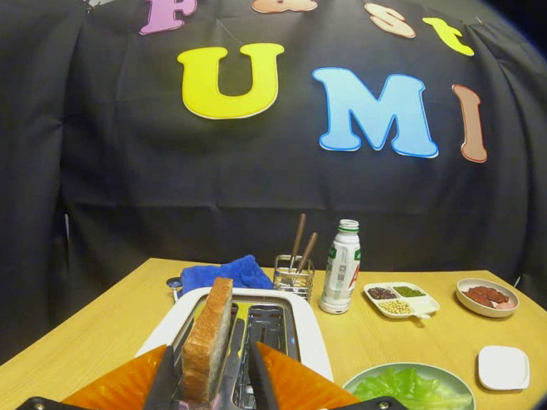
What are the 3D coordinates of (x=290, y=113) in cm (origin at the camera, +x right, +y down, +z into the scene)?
(5.7, -28.5, 70.3)

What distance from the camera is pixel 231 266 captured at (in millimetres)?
535

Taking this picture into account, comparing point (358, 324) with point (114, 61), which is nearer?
point (358, 324)

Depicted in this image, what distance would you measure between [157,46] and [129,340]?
0.937 metres

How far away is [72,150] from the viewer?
0.709 m

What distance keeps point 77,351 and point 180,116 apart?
69.4cm

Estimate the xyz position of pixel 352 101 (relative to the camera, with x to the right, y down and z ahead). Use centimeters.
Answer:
(23.3, -33.5, 69.6)

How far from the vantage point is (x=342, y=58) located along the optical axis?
2.252 ft

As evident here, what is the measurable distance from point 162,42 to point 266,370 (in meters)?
0.982

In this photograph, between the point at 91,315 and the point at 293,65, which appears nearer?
the point at 91,315

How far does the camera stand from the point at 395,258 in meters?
0.738

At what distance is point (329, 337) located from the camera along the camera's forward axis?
41.2 cm

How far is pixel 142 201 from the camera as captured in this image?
72.3cm

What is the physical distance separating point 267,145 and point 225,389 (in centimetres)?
66.5

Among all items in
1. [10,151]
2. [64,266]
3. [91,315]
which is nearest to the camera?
[91,315]

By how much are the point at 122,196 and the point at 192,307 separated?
65.8 cm

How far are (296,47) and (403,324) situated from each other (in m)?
0.851

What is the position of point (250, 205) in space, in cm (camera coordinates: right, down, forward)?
(-6.1, 0.1, 72.3)

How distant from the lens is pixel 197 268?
0.511 meters

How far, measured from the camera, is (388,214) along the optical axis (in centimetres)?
72.1

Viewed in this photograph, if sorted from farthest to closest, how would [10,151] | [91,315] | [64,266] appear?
[64,266]
[10,151]
[91,315]

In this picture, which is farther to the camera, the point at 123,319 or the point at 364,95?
the point at 364,95

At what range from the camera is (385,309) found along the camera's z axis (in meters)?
0.486
